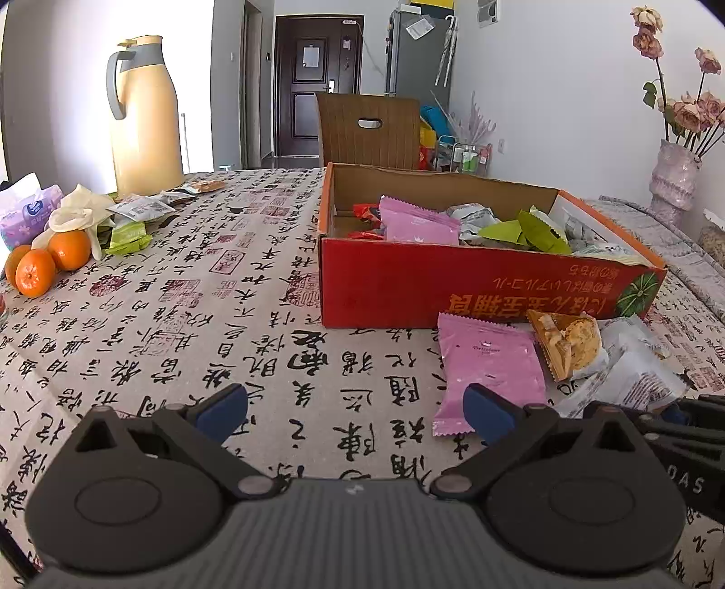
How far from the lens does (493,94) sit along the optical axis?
1.74 metres

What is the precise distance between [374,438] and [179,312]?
0.589 ft

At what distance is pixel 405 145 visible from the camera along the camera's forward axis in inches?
45.41

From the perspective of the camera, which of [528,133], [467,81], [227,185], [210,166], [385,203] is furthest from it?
[210,166]

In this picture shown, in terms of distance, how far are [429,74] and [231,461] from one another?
323.8cm

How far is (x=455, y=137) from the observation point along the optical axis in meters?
2.28

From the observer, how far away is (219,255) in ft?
1.07

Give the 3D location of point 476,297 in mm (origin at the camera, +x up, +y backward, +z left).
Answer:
(4, -228, -84)

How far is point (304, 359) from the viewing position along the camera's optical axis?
8.47 inches

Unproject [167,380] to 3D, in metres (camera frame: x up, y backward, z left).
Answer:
(-0.049, -0.188, 0.120)

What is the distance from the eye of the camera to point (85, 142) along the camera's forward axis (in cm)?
210.4

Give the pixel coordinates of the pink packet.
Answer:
(487, 369)

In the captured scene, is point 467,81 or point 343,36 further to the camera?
point 343,36

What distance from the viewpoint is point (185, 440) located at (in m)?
0.07

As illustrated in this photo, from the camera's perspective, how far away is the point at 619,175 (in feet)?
2.73

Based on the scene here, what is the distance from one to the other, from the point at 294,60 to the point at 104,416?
4.95m

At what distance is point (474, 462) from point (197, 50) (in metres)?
2.96

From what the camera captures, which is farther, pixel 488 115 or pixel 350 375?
pixel 488 115
